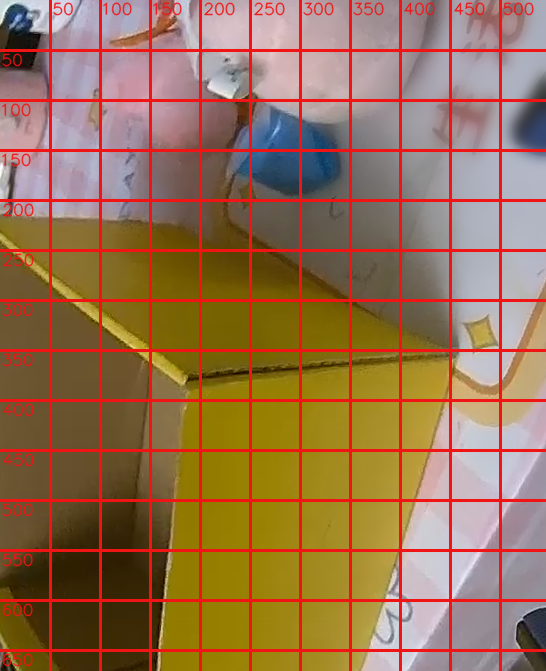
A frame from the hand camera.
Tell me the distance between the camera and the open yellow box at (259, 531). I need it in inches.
8.5
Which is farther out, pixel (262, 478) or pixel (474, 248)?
pixel (474, 248)
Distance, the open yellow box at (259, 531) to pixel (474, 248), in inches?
5.0
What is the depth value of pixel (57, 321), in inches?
15.0
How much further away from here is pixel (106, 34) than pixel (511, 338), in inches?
9.7
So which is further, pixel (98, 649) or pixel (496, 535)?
pixel (98, 649)
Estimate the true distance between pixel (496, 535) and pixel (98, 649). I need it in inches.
9.9
